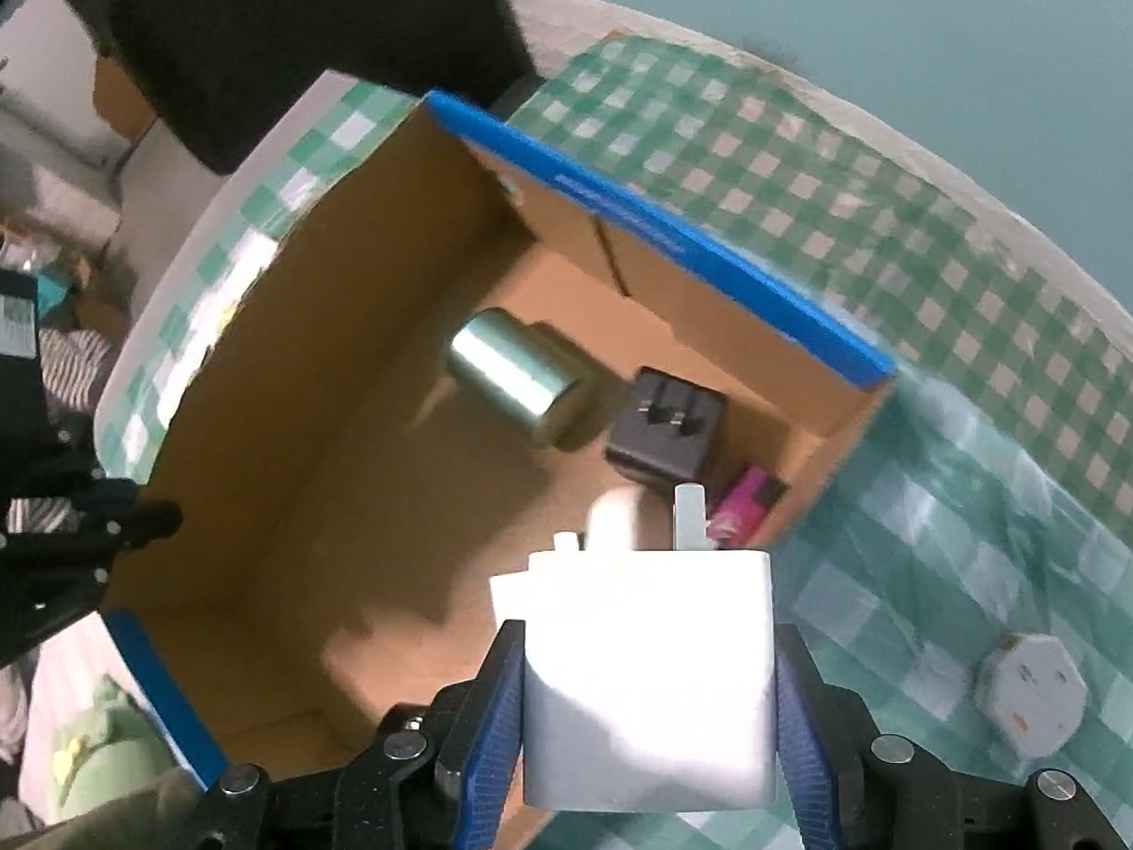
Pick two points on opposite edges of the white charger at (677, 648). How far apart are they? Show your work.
True size ≈ 4.4 cm
Edge pixels: (527, 659), (772, 642)
Size in the image = √((772 - 527)² + (659 - 642)²) = 246 px
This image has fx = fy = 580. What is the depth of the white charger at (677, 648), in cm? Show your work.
Depth = focal length × true size / size in the image = 580 × 4.4 / 246 = 10.4 cm
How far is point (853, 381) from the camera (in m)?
0.185
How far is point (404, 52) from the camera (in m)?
0.676
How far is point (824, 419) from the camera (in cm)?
23.8
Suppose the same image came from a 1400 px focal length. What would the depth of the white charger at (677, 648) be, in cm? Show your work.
Depth = focal length × true size / size in the image = 1400 × 4.4 / 246 = 25.0 cm
